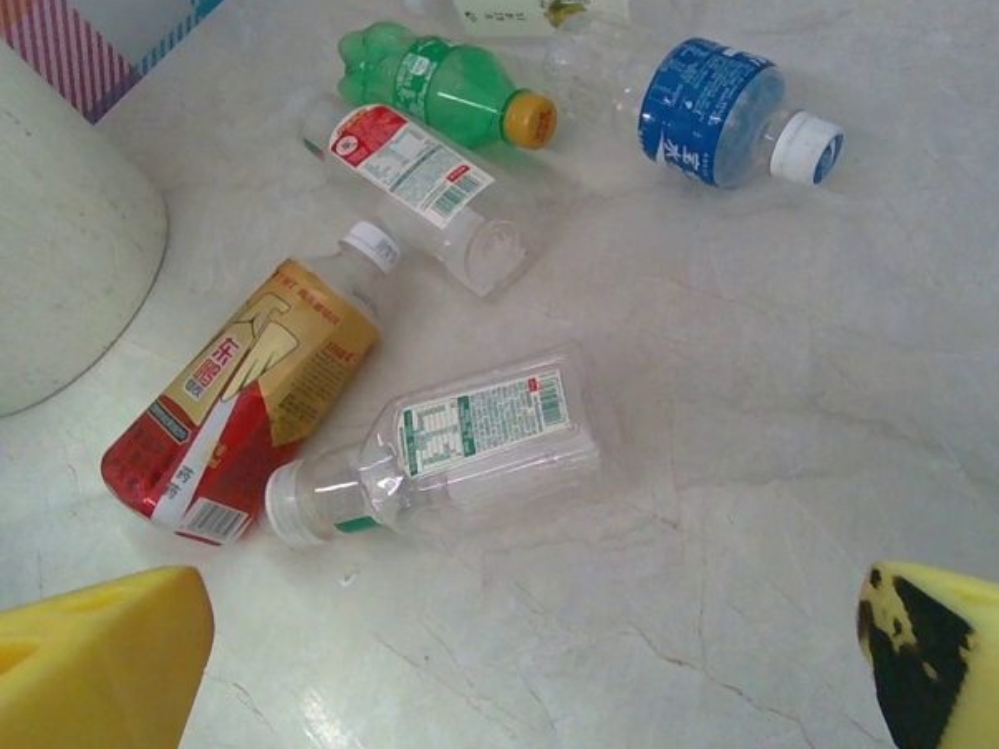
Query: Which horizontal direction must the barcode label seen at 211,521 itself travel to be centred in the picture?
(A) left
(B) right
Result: B
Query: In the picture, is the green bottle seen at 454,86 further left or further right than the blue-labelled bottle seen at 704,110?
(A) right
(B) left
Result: B
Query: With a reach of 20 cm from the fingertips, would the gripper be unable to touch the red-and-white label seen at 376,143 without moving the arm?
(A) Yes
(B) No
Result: A
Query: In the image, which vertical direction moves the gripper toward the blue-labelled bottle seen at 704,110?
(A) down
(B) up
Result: B
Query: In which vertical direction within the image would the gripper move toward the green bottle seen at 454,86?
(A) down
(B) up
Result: B
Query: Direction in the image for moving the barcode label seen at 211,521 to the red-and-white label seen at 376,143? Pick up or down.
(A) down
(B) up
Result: B
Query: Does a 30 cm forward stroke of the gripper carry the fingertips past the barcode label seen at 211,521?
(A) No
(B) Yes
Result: B
